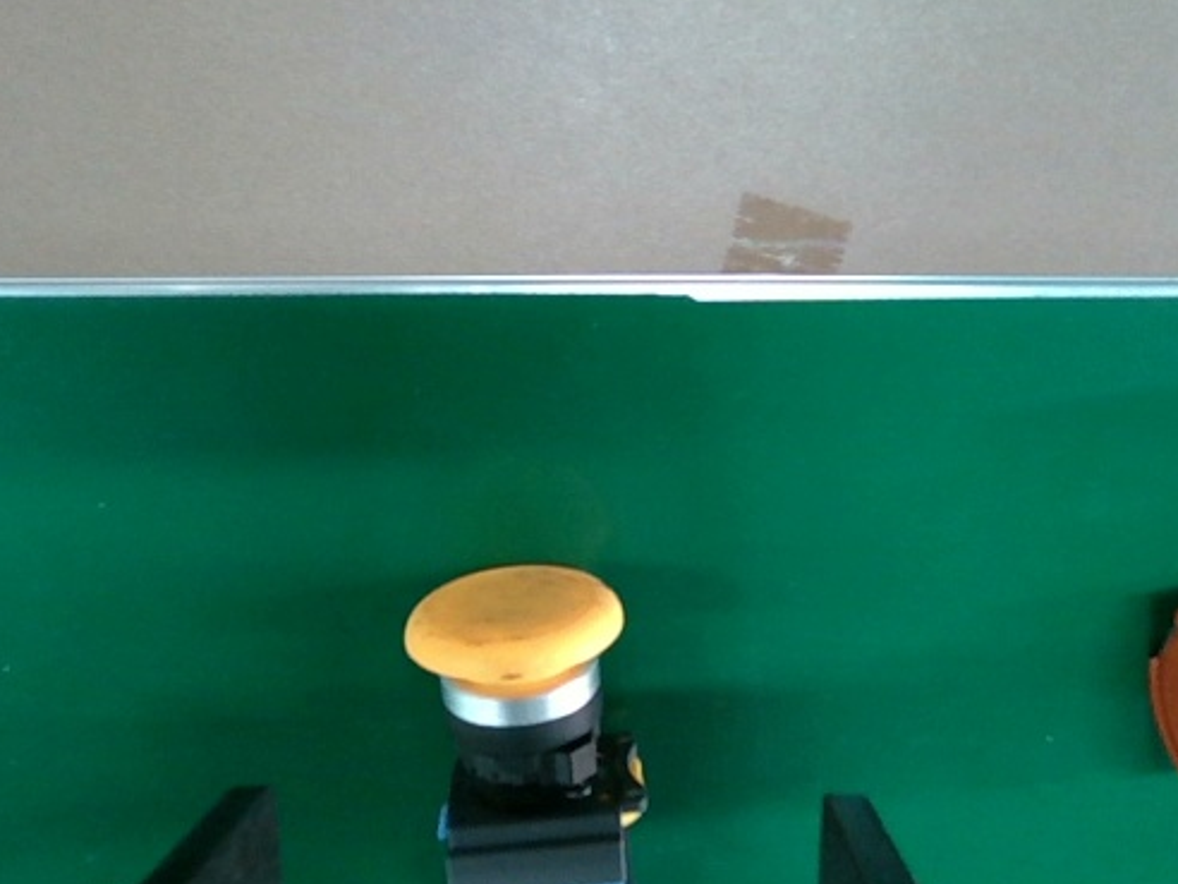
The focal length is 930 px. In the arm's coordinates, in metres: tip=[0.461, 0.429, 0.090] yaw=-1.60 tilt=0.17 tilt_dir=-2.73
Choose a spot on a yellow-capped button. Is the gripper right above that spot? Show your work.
Yellow-capped button: pixel (518, 729)
Where the gripper would land: (558, 818)
Error right in the image: about -0.006 m
Error up in the image: about 0.022 m
Image right, in the arm's axes = (cos(yaw), sin(yaw)) = (cos(-1.60), sin(-1.60)) = (-0.029, -1.000)
Image up, in the arm's axes = (-sin(yaw), cos(yaw)) = (1.000, -0.029)
Move = error right * image right + error up * image up = -0.006 * (-0.029, -1.000) + 0.022 * (1.000, -0.029) = (0.022, 0.005) m
Target = tip + move = (0.461, 0.429) + (0.022, 0.005) = (0.483, 0.434) m
Distance to move = sqrt(0.022^2 + 0.005^2) = 0.023 m
Lined up (within 0.02 m)? 0.023 >= 0.02, so no
